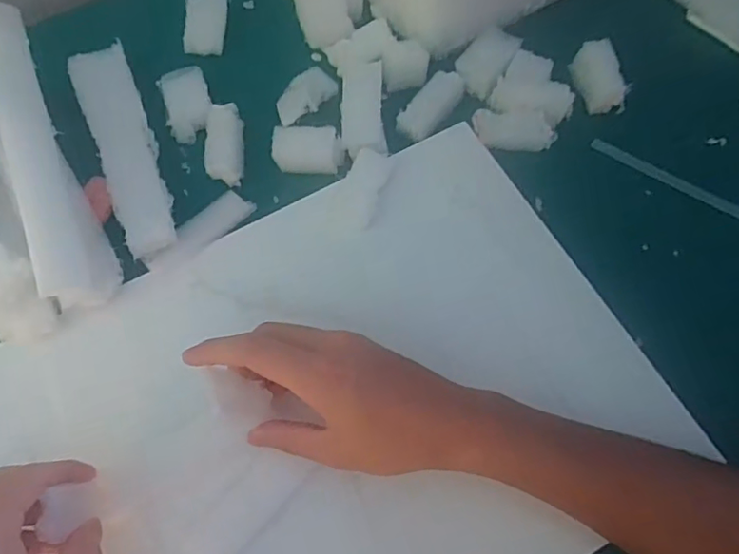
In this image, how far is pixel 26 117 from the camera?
1.264 feet

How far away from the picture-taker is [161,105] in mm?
455

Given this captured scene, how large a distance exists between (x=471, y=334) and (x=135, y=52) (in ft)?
1.146

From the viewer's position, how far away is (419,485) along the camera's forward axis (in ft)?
1.151

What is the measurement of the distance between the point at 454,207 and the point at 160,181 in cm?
21.5

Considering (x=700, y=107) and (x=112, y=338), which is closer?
(x=112, y=338)

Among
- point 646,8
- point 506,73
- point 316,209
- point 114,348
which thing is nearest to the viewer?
point 114,348

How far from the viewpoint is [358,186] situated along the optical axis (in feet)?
1.374

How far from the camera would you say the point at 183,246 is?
401 millimetres

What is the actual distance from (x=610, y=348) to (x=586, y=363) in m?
0.019

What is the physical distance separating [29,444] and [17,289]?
99mm

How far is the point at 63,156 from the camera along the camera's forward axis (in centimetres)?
40.3

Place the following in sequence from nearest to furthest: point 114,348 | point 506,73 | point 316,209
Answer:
point 114,348 → point 316,209 → point 506,73

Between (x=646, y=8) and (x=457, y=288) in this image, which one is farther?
(x=646, y=8)

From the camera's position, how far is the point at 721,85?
489 mm

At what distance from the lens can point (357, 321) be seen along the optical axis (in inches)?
15.73

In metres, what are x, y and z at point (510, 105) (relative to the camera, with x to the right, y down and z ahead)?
(0.110, -0.134, 0.454)

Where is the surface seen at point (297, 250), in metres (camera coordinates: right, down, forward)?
(-0.052, -0.019, 0.408)

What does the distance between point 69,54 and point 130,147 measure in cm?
10.6

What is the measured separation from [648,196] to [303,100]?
0.277 meters

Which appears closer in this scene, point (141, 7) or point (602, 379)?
point (602, 379)

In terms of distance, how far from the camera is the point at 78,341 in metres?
0.376

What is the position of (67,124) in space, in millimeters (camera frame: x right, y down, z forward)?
(-225, -113, 422)
